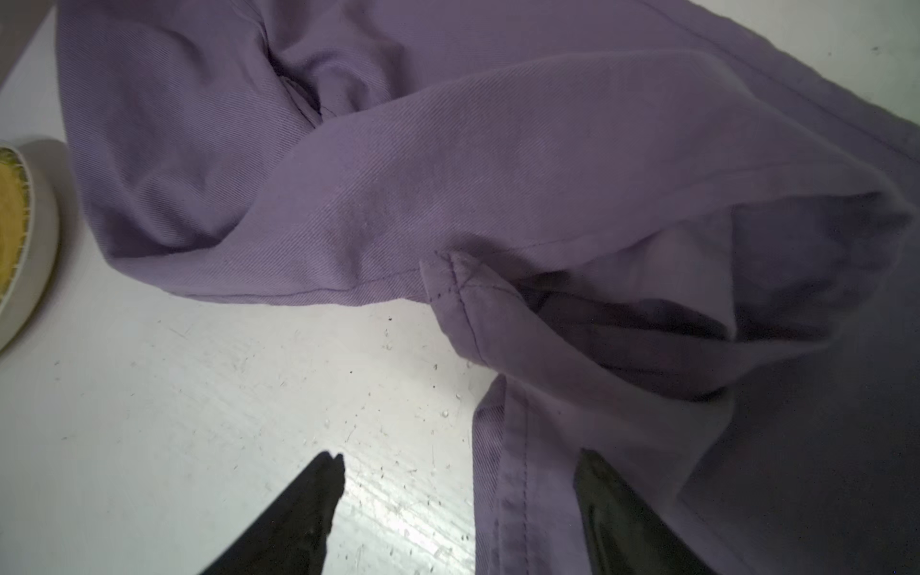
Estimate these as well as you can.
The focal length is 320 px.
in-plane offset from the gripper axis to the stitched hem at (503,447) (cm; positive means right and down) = 2.2, 4.9
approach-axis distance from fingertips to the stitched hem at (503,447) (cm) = 4.6
